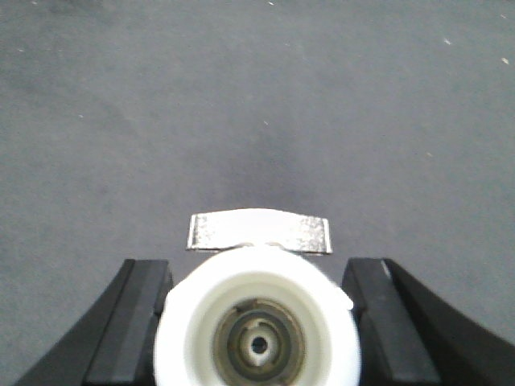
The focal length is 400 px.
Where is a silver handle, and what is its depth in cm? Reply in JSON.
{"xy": [259, 232], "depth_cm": 13.0}
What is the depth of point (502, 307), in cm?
45.2
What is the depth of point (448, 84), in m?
0.65
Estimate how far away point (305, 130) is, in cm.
58.5
